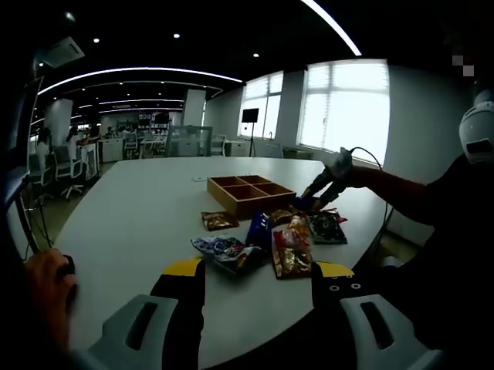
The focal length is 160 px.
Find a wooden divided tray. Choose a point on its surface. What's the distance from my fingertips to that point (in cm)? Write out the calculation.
Where the fingertips would meet: at (253, 250), depth ≈ 12.4 cm
Wooden divided tray: at (259, 192), depth ≈ 45.6 cm
Ahead = object depth − fingertip depth = 45.6 − 12.4 = 33.2 cm
Right of the fingertips ≈ 1.2 cm
Down from the fingertips ≈ -3.7 cm
Straight-line distance = √(ahead² + right² + down²) = √(33.2² + 1.2² + (-3.7)²) = 33.4 cm
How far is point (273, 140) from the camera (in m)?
3.54
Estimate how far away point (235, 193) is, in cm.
47.3
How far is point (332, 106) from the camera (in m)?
2.36
